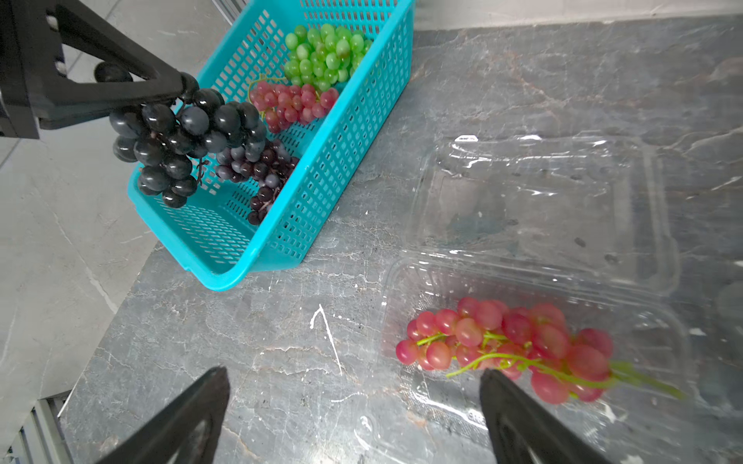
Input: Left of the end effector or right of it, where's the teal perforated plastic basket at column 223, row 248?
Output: Left, no doubt.
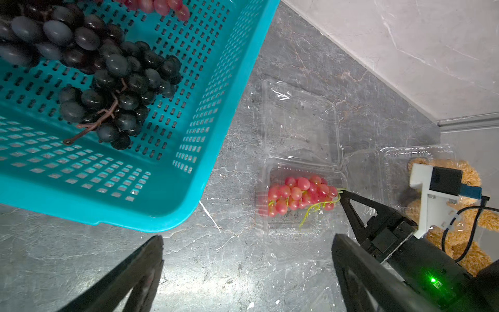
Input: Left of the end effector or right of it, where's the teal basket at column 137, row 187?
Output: Left, no doubt.
